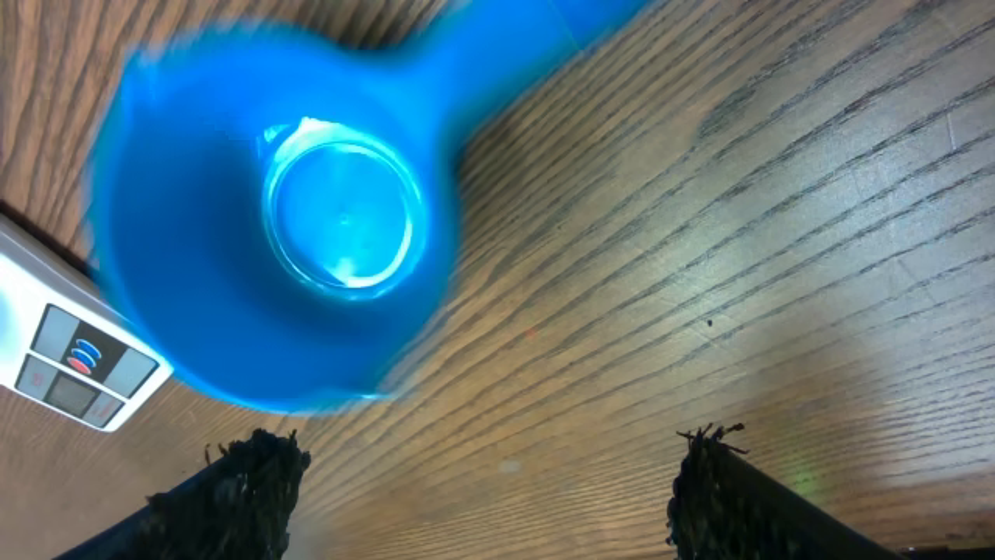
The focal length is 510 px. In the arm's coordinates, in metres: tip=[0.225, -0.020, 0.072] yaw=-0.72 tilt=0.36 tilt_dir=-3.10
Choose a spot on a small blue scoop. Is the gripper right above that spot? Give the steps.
Small blue scoop: at (274, 212)
Where the gripper would land: (567, 222)
Error right in the image ~ -0.091 m
Error up in the image ~ 0.002 m
Image right, in the arm's axes = (cos(yaw), sin(yaw)) = (cos(-0.72), sin(-0.72)) = (0.752, -0.659)
Image up, in the arm's axes = (-sin(yaw), cos(yaw)) = (0.659, 0.752)
Move = error right * image right + error up * image up = -0.091 * (0.752, -0.659) + 0.002 * (0.659, 0.752) = (-0.067, 0.061) m
New position = tip + move = (0.225, -0.020) + (-0.067, 0.061) = (0.158, 0.041) m
Distance to move = sqrt((-0.067)**2 + 0.061**2) = 0.091 m
Lined up (within 0.02 m)? 0.091 >= 0.02, so no
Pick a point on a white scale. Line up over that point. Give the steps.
White scale: at (78, 364)
Where the gripper would land: (567, 222)
Error right in the image ~ -0.259 m
Error up in the image ~ -0.125 m
Image right, in the arm's axes = (cos(yaw), sin(yaw)) = (cos(-0.72), sin(-0.72)) = (0.752, -0.659)
Image up, in the arm's axes = (-sin(yaw), cos(yaw)) = (0.659, 0.752)
Move = error right * image right + error up * image up = -0.259 * (0.752, -0.659) + (-0.125) * (0.659, 0.752) = (-0.277, 0.077) m
New position = tip + move = (0.225, -0.020) + (-0.277, 0.077) = (-0.052, 0.057) m
Distance to move = sqrt((-0.277)**2 + 0.077**2) = 0.288 m
Already lined up (within 0.02 m)? 0.288 >= 0.02, so no
